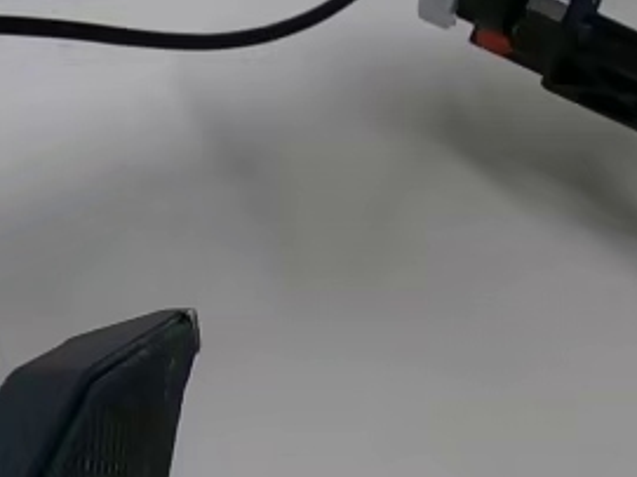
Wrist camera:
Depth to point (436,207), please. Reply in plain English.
Looks like 12.2 inches.
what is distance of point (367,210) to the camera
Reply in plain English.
12.4 inches from the camera.
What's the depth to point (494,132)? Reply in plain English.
I'd say 13.0 inches.
